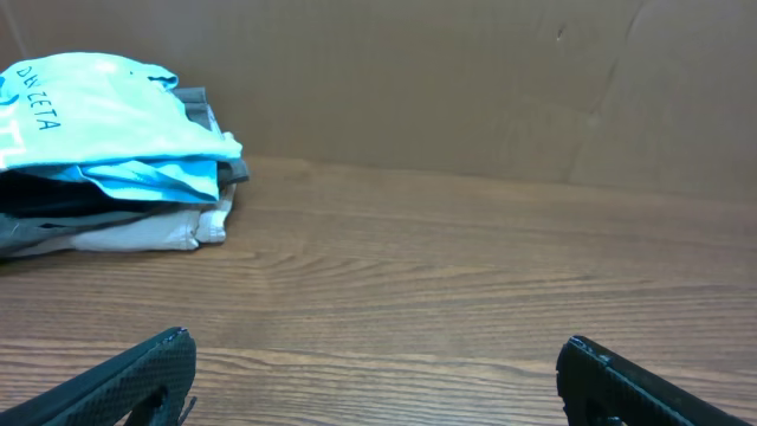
Q1. relative position of the cloth located at (92, 101) wrt fingertips in gripper coords
Report lengths in inches.
A1. 10.2 inches to the left; 0.5 inches up; 11.1 inches forward

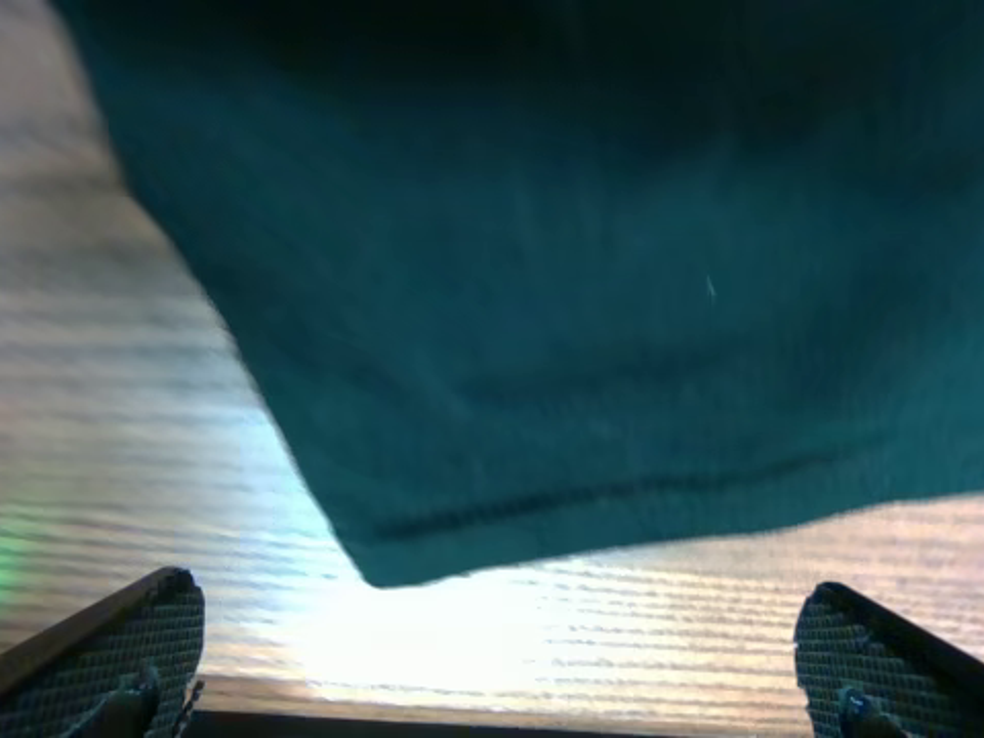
Q2. relative position of the garment located at (677, 267) wrt fingertips in gripper coords
Report lengths in inches.
A2. 1.0 inches to the right; 1.7 inches up; 0.8 inches forward

